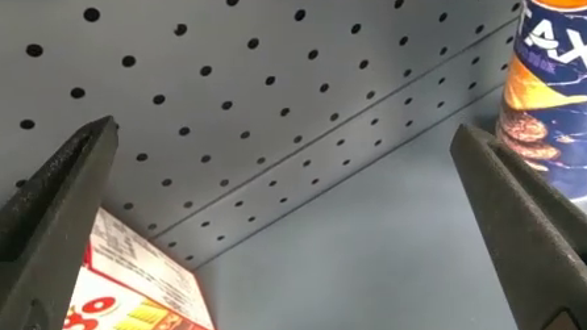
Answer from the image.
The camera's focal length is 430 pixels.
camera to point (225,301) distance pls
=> 28.1 centimetres.
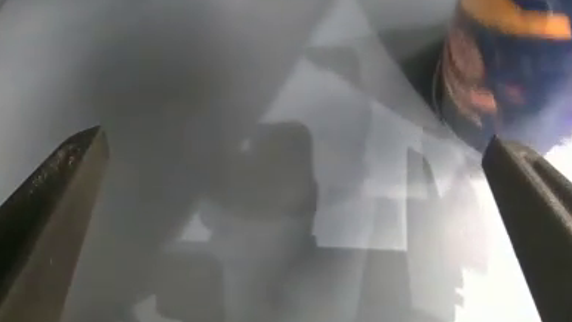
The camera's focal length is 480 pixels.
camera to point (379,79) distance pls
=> 20.4 centimetres.
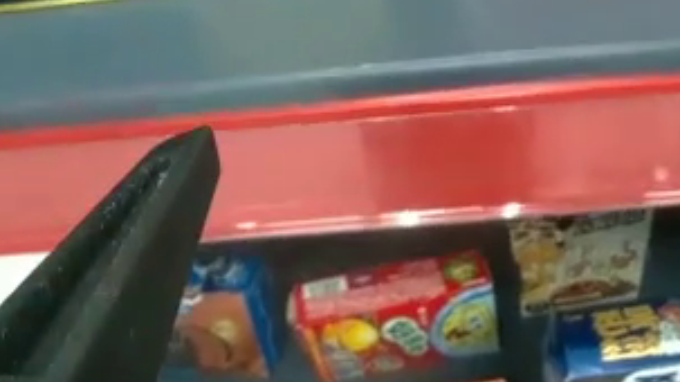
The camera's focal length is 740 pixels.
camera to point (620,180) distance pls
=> 21.3 centimetres.
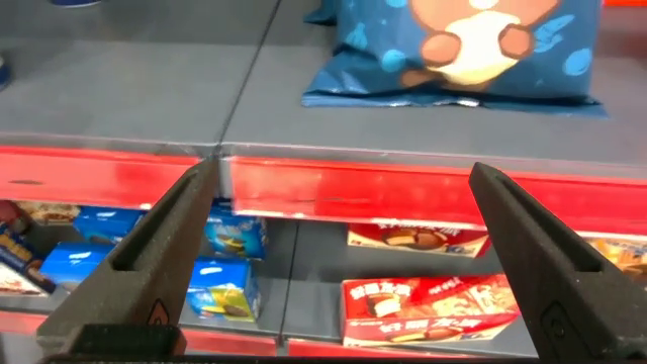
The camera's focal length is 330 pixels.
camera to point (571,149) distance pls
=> 20.9 centimetres.
